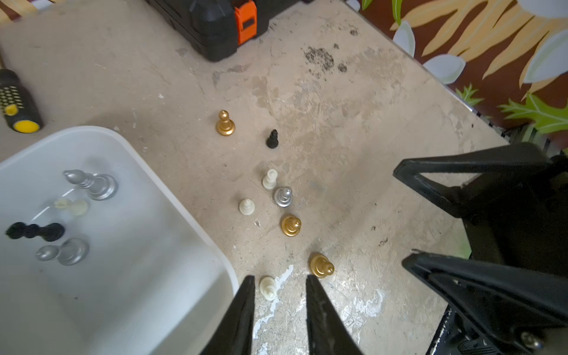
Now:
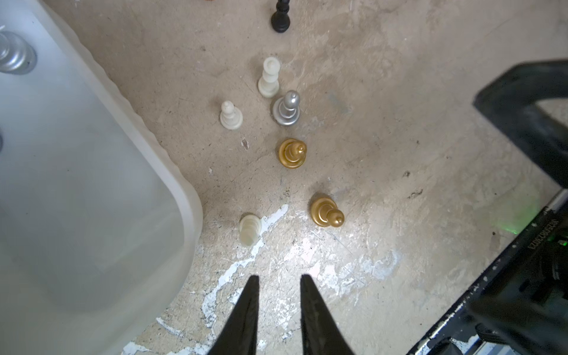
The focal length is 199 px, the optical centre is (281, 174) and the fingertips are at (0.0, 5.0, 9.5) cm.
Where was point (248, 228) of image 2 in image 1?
[266, 288]
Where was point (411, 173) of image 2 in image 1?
[376, 227]
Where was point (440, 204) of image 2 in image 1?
[403, 247]
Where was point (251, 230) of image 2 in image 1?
[268, 290]
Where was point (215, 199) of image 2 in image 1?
[239, 268]
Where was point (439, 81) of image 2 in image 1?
[379, 162]
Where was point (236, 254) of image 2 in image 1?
[259, 312]
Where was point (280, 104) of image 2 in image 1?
[279, 193]
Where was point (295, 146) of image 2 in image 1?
[293, 221]
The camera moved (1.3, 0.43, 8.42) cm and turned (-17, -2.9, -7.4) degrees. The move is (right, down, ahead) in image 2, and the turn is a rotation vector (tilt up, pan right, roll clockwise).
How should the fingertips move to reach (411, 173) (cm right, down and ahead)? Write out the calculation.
In image 1: (376, 227)
Lens distortion: small
With the camera's turn undone = (376, 227) rotated by (17, 2.9, 7.4) degrees = (381, 180)
Parallax in x = 381 - 411 = -30 px
Pixels from centre = 381 - 281 = 100 px
Depth = (focal length × move right - pixels from centre × move ahead) / parallax = (199 × 1.3 - 100 × 8.42) / (-30) = (258.7 - 842) / (-30) = -583.3 / (-30) = 19.4 cm
Right of the camera = (x - centre x) × depth / focal length = (411 - 281) × 19.4 / 199 = 12.7 cm
Down from the camera = (y - centre y) × depth / focal length = (173 - 174) × 19.4 / 199 = -0.1 cm
From the fingertips = (right, down, depth) - fingertips = (12.7, -0.1, 19.4) - (0.0, 5.0, 9.5) = (12.7, -5.1, 9.9) cm
Between the fingers? no
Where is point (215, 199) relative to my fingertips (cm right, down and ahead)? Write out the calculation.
In image 1: (239, 268)
Lens distortion: small
With the camera's turn undone = (239, 268) rotated by (17, 2.9, 7.4) degrees = (245, 198)
Parallax in x = 245 - 215 = 30 px
Pixels from centre = 245 - 281 = -36 px
Depth = (focal length × move right - pixels from centre × move ahead) / parallax = (199 × 1.3 - (-36) × 8.42) / 30 = (258.7 - (-303.12)) / 30 = 561.82 / 30 = 18.7 cm
Right of the camera = (x - centre x) × depth / focal length = (215 - 281) × 18.7 / 199 = -6.2 cm
Down from the camera = (y - centre y) × depth / focal length = (199 - 174) × 18.7 / 199 = 2.3 cm
From the fingertips = (right, down, depth) - fingertips = (-6.2, 2.3, 18.7) - (0.0, 5.0, 9.5) = (-6.2, -2.7, 9.2) cm
Between the fingers? no
